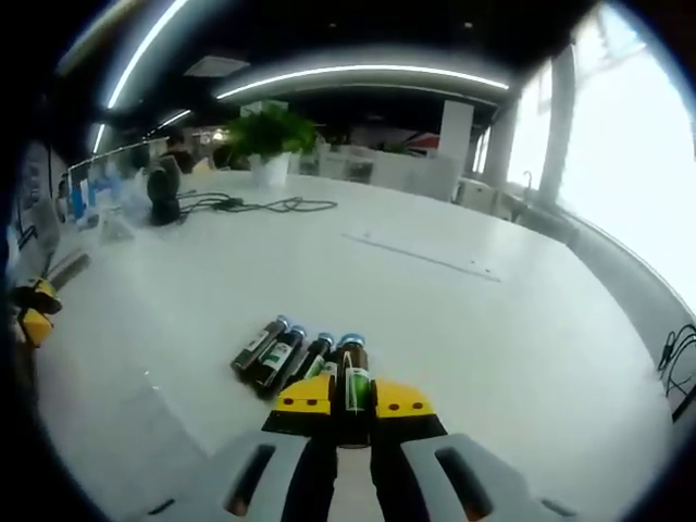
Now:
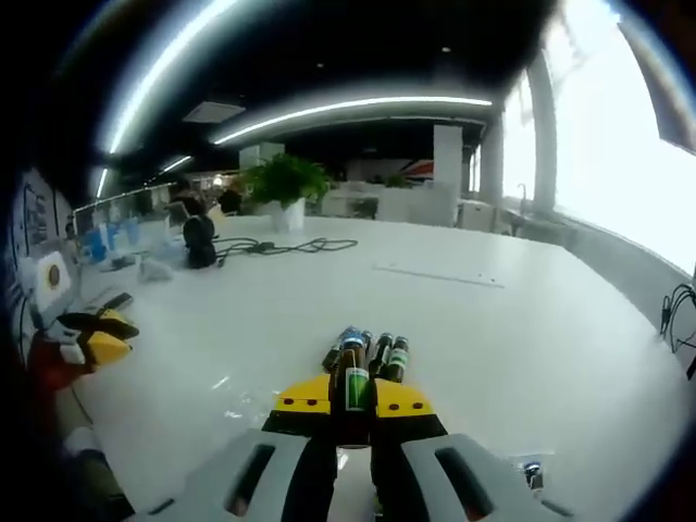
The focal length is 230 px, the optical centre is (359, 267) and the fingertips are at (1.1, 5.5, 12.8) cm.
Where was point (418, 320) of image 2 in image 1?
[394, 303]
